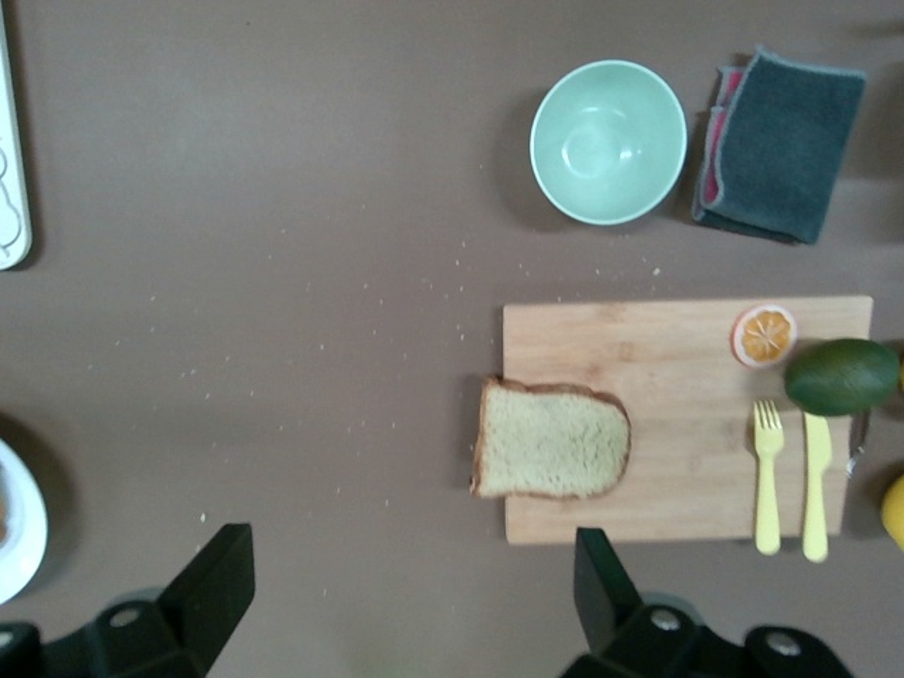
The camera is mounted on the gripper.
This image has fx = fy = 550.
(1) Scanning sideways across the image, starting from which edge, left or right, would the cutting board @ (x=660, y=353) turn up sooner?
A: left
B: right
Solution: B
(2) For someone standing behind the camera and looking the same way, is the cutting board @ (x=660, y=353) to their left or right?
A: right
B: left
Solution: A
